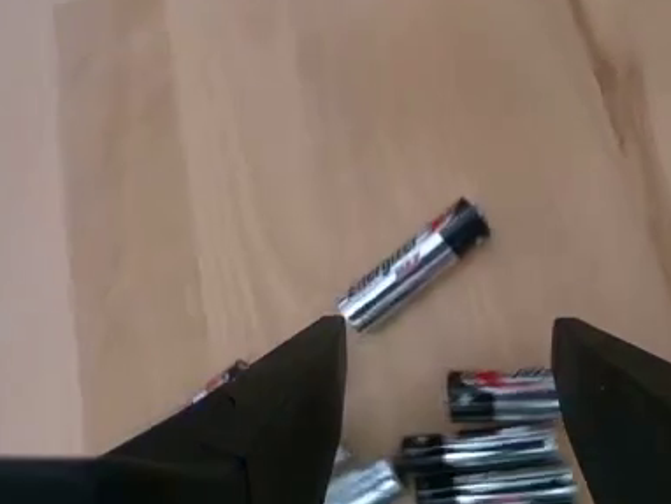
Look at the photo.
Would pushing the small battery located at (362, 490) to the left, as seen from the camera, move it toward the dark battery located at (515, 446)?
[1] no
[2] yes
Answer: 1
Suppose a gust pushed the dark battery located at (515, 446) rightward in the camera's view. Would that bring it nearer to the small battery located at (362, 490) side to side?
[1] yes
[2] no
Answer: 2
